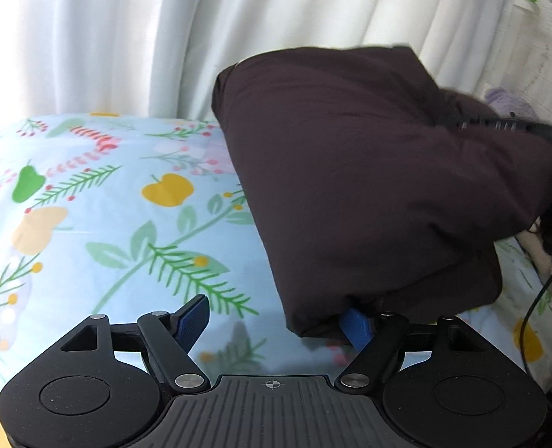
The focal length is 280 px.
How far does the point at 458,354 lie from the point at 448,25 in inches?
31.85

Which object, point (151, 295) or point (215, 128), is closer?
point (151, 295)

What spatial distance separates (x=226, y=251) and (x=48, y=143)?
358mm

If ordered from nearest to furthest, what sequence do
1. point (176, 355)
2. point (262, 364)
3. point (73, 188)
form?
point (176, 355) < point (262, 364) < point (73, 188)

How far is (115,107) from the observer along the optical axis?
487mm

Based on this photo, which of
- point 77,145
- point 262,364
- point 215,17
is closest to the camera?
point 262,364

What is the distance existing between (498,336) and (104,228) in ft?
1.634

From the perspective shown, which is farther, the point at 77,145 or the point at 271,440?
the point at 77,145

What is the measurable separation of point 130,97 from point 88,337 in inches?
22.07

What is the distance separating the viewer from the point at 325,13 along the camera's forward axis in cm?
46.2

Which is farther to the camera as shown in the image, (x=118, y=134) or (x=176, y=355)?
(x=118, y=134)

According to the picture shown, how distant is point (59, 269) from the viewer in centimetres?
19.5

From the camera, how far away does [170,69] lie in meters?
0.464

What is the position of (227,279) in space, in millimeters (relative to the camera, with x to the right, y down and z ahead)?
(-43, 50, 246)

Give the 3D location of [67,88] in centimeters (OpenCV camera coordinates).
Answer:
(-42.8, -28.5, 40.7)

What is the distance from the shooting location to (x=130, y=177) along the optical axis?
31.7cm

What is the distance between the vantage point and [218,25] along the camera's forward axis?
44.0cm

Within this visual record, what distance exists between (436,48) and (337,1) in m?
0.305

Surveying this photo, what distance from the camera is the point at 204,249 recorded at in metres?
0.266

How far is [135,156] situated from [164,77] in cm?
23.2

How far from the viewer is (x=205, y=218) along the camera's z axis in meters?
0.299

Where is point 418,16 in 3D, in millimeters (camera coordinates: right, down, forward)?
(344, -505, 471)

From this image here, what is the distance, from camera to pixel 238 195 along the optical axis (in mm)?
340
